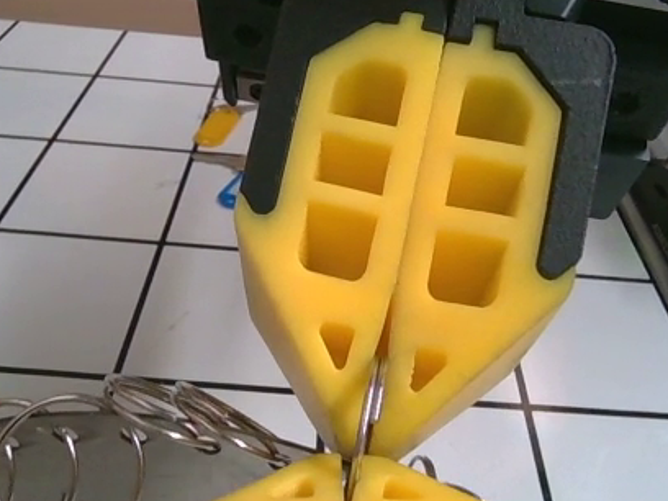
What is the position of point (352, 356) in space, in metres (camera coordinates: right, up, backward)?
(0.003, -0.015, -0.091)

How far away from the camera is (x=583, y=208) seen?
0.308ft

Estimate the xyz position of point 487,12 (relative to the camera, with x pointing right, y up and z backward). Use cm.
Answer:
(2.4, 3.7, -10.0)

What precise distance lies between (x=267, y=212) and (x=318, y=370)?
0.078 feet

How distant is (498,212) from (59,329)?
0.284m

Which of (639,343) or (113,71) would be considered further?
(113,71)

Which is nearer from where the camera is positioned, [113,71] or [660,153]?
[660,153]

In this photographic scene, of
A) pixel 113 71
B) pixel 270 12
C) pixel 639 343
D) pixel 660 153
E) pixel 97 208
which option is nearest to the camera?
pixel 270 12

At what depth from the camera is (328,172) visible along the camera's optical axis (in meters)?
0.102

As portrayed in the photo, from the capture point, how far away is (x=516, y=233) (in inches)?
3.69

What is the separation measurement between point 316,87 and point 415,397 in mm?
48

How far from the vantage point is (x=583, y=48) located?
9.8cm

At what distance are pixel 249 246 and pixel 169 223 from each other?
31.8cm

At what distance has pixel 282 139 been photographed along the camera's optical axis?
0.097 m

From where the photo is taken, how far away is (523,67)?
0.324ft

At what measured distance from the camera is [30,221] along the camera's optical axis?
15.35 inches

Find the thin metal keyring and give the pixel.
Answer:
[372, 403]

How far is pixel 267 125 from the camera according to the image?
3.84 inches
